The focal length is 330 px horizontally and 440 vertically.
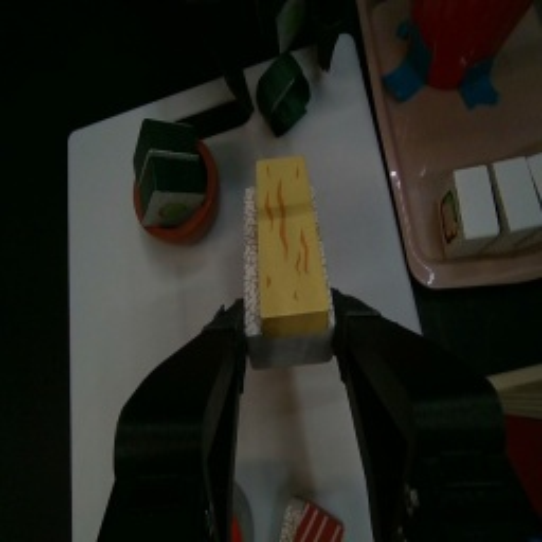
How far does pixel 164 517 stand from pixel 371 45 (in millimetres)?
245

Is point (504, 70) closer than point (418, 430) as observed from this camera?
No

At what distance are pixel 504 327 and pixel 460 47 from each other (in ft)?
0.41

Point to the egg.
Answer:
[295,246]

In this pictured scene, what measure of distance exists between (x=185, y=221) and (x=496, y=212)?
18.4cm

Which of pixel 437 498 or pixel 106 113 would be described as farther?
pixel 106 113

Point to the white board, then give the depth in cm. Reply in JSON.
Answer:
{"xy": [128, 297], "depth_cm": 23.8}

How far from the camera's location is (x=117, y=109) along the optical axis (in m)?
0.27

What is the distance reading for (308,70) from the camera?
249 mm

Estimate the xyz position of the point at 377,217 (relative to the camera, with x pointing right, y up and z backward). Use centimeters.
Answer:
(6.9, 2.6, -21.7)

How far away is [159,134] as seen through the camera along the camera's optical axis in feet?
0.65

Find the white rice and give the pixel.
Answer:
(246, 255)

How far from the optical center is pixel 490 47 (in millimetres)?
188

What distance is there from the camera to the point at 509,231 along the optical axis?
0.17 m

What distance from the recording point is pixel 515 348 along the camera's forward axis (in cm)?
19.2

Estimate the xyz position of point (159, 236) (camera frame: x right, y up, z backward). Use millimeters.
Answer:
(-75, 17, -220)

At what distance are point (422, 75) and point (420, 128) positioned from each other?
0.086ft

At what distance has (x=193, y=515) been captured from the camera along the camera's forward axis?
0.07m

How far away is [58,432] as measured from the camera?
0.23m

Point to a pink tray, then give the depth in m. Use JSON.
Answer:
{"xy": [435, 212], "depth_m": 0.208}

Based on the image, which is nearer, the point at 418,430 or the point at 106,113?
the point at 418,430
